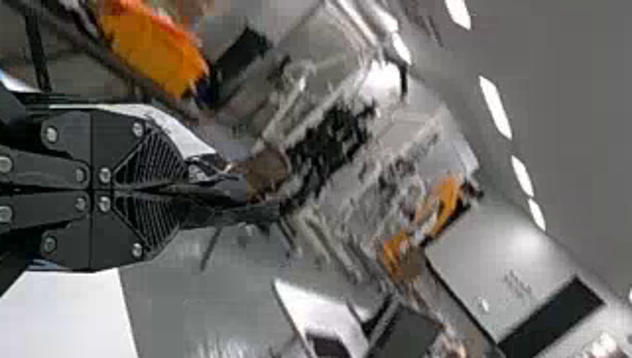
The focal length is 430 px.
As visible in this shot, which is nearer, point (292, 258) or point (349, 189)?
point (292, 258)

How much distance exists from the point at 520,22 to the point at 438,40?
5.353 ft

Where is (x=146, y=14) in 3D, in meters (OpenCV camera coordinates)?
(-0.544, -0.529, 1.384)

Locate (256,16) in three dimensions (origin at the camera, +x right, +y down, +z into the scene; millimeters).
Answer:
(-741, -2042, 5405)

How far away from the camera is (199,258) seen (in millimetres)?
2466

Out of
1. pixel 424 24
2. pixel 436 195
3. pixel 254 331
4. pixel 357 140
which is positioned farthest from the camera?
pixel 436 195

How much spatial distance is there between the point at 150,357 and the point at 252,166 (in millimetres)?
1090

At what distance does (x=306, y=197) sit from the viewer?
135.37 inches

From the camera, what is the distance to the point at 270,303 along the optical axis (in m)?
2.706

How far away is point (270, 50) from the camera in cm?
513.9

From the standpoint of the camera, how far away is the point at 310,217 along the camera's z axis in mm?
4849

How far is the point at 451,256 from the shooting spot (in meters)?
7.420

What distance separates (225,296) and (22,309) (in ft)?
6.607

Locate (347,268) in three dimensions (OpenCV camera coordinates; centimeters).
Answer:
(34.1, 96.9, 460.0)

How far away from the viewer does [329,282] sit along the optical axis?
3.890 meters

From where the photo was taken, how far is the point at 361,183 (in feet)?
17.333

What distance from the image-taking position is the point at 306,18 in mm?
5091

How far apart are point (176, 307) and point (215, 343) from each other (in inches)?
9.84

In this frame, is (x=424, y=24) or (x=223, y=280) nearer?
(x=223, y=280)

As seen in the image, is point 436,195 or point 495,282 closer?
point 436,195

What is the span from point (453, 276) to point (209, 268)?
19.295ft

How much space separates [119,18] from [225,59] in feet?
13.930

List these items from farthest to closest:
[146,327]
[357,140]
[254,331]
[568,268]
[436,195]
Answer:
1. [568,268]
2. [436,195]
3. [357,140]
4. [254,331]
5. [146,327]
